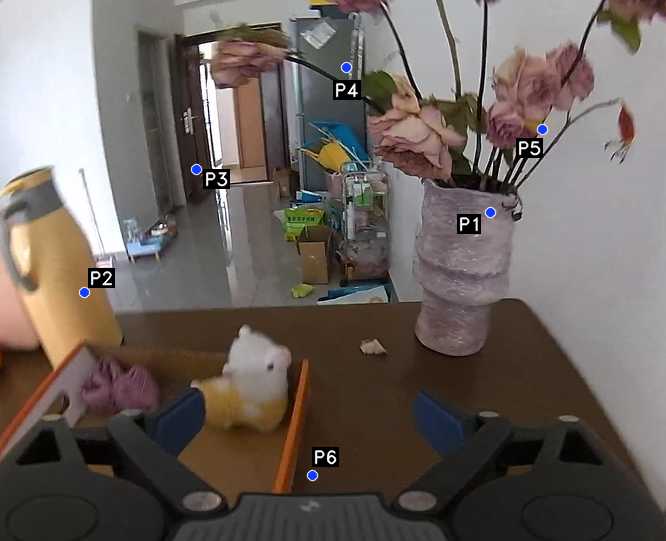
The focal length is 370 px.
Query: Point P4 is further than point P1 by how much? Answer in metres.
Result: 2.202
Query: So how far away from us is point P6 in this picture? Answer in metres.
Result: 0.336
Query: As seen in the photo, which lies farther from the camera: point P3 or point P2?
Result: point P3
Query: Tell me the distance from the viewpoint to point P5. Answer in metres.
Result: 0.274
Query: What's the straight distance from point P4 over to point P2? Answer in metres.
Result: 2.740
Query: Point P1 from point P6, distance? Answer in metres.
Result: 0.347
